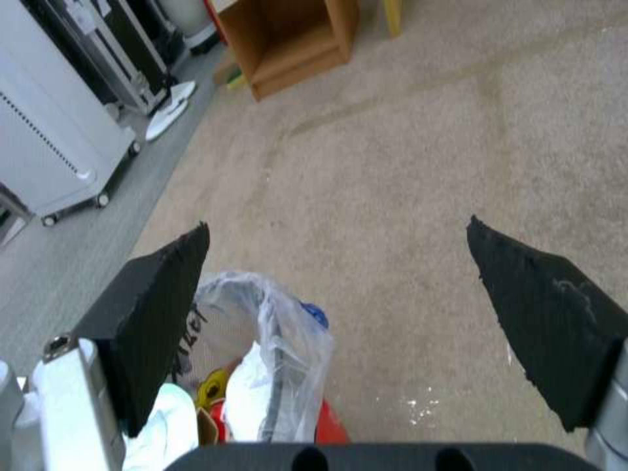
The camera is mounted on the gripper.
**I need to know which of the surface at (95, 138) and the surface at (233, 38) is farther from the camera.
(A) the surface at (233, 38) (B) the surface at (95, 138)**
B

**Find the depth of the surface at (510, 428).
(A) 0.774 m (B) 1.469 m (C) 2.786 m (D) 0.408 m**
D

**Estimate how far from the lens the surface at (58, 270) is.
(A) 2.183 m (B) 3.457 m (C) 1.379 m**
C

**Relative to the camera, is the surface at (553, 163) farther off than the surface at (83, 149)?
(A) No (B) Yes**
A

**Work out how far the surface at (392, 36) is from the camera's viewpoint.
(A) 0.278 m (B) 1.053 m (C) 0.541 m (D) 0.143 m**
B

